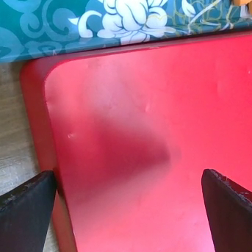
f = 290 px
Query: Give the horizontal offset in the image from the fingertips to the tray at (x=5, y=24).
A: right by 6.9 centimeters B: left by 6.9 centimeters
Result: B: left by 6.9 centimeters
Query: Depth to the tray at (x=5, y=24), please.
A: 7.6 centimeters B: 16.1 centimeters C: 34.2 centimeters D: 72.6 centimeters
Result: B: 16.1 centimeters
